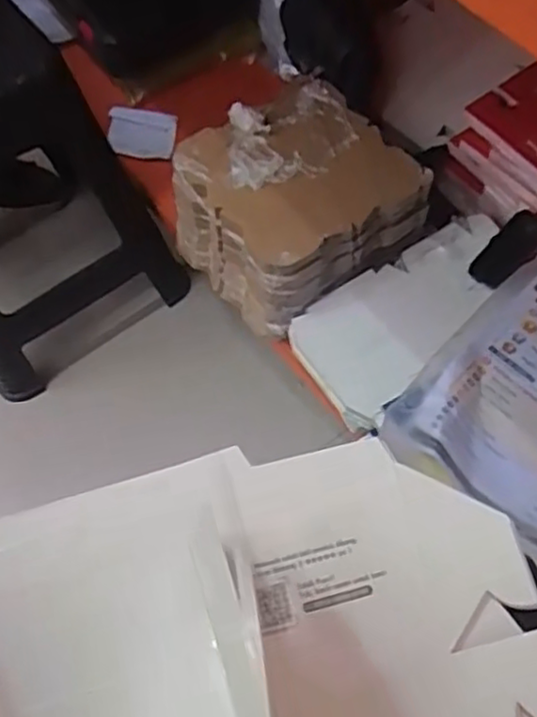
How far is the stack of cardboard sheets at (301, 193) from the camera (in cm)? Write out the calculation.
Edge pixels: (187, 264), (376, 126)
Real size ≈ 31.1 cm
Size in pixels = sqrt((376 - 187)^2 + (264 - 126)^2) = 234 px
Focal length ≈ 710 px
Distance from the camera = focal length * real size / size in pixels = 710 * 31.1 / 234 = 94.4 cm
